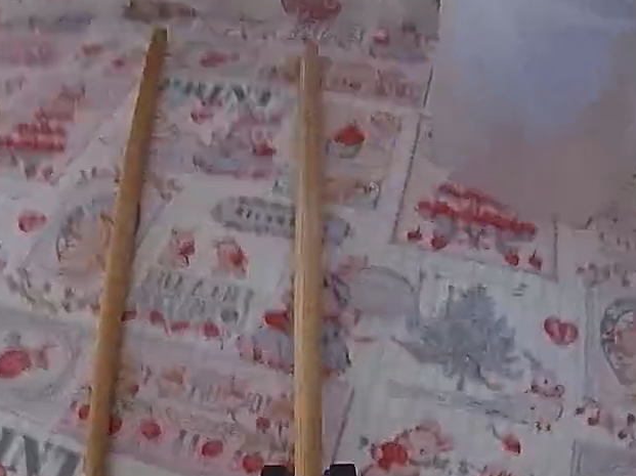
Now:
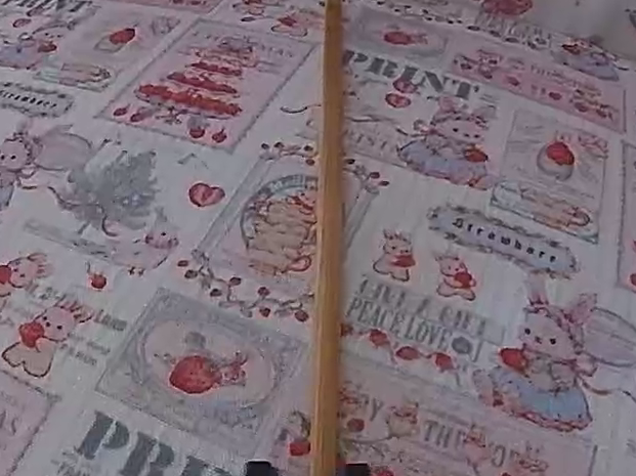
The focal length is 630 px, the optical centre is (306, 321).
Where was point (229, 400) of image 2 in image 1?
[35, 381]
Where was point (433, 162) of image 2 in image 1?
[224, 163]
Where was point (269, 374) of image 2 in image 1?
[66, 357]
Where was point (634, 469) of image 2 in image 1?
[395, 405]
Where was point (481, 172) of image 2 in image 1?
[267, 164]
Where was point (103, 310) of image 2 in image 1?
out of view
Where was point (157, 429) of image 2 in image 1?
out of view
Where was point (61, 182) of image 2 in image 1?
out of view
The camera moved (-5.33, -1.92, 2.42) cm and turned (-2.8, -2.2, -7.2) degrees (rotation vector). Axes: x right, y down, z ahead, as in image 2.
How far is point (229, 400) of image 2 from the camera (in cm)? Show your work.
Match in image 1: (35, 381)
Lens distortion: too large to triangulate
Depth ~ 14.5 cm
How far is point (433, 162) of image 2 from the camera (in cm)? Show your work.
Match in image 1: (224, 163)
Lens distortion: too large to triangulate
Depth ~ 19.2 cm
